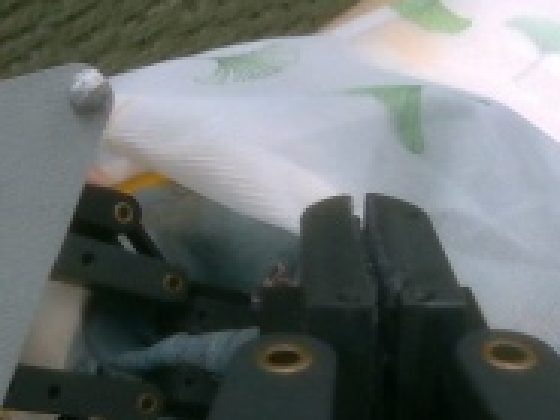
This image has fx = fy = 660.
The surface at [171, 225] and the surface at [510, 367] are eleven centimetres apart.
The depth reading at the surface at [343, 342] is ten centimetres.
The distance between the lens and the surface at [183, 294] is sixteen centimetres.
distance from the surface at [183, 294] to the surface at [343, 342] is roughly seven centimetres
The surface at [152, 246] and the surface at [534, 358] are eleven centimetres apart.
